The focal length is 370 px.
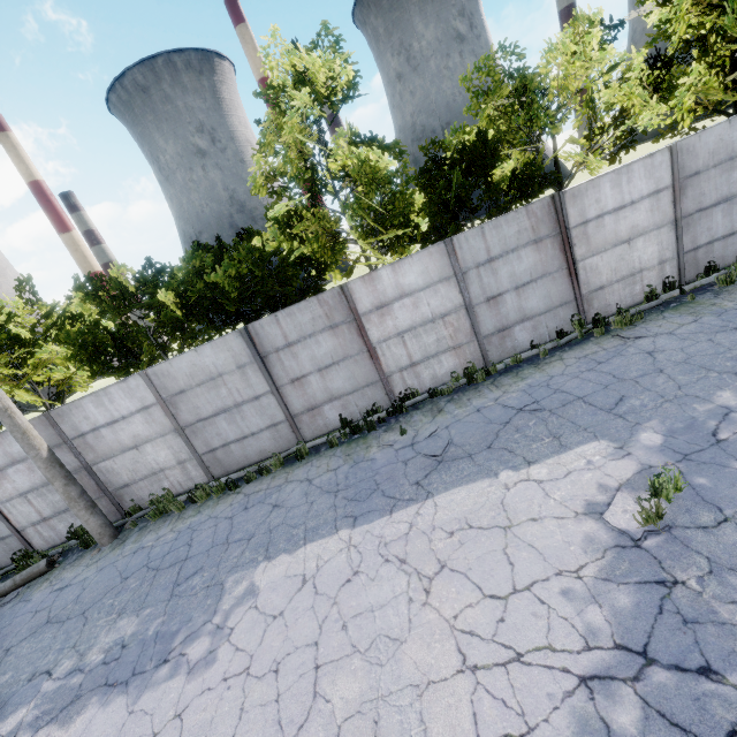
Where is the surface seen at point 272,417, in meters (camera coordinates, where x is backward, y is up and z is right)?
(-10.45, -1.39, -2.73)

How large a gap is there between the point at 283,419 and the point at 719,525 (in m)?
8.99

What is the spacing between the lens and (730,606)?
363cm

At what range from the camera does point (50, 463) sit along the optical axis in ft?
30.1

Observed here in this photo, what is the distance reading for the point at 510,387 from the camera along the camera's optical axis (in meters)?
9.07

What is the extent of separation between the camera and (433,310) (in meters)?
10.0

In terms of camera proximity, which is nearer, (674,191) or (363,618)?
(363,618)

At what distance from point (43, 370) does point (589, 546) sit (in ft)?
64.9

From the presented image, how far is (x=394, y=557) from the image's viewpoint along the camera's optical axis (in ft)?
19.0

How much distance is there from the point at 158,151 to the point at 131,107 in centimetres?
736

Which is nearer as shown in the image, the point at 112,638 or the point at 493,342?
the point at 112,638

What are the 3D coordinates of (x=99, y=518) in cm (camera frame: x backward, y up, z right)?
(-981, -400, -716)

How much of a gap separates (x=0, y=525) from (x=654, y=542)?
15.7 metres

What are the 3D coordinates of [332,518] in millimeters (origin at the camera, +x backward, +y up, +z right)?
(-7230, -2949, -712)

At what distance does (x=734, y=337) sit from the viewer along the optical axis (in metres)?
7.39

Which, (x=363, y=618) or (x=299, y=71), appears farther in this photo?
(x=299, y=71)

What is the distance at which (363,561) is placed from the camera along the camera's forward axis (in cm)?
596

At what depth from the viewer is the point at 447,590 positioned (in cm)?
495

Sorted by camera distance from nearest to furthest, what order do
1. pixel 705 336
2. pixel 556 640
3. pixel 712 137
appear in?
pixel 556 640 → pixel 705 336 → pixel 712 137

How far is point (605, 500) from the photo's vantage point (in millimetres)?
5234

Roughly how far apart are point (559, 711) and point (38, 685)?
27.1ft

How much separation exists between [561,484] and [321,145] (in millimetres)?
11111

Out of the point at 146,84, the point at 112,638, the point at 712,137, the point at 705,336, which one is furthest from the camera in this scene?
the point at 146,84
